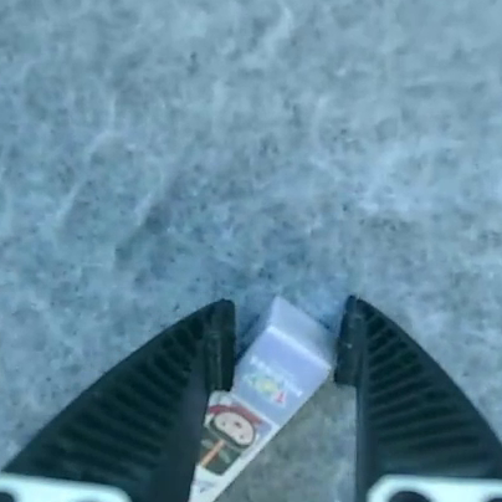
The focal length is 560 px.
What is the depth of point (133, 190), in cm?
12.2
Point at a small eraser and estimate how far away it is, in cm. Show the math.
Position in the image: (286, 364)
Edges: (218, 392), (277, 431)
Span in the image = sqrt((277 - 218)^2 + (431 - 392)^2) = 71 px
Real span ≈ 1.4 cm
Distance = focal length * real span / span in the image = 560 * 1.4 / 71 = 11.0 cm
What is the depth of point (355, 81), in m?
0.110
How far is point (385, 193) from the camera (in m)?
0.114
